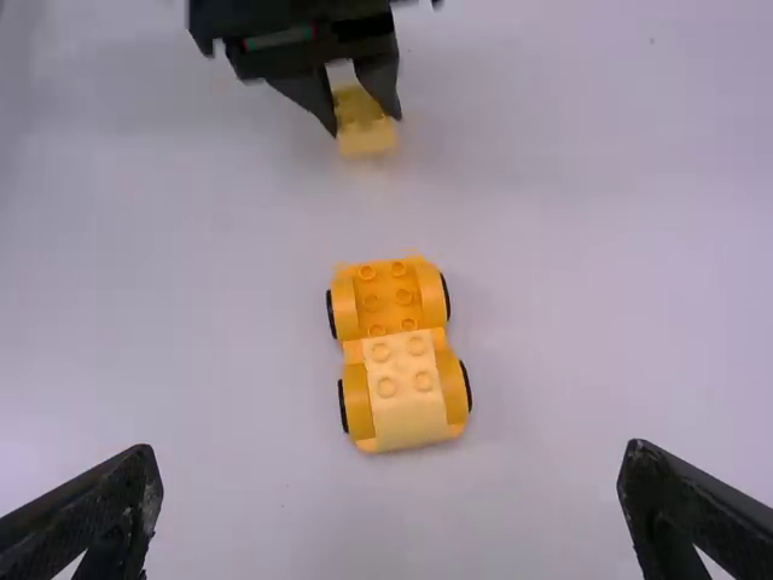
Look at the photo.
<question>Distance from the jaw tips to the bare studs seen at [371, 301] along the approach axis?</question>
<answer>~142 mm</answer>
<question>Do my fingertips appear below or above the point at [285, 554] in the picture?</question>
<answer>above</answer>
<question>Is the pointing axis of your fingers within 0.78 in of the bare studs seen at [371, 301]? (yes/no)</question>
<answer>no</answer>
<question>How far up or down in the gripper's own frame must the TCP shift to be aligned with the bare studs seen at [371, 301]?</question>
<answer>34 mm down</answer>
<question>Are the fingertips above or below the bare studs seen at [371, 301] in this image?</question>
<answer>below</answer>
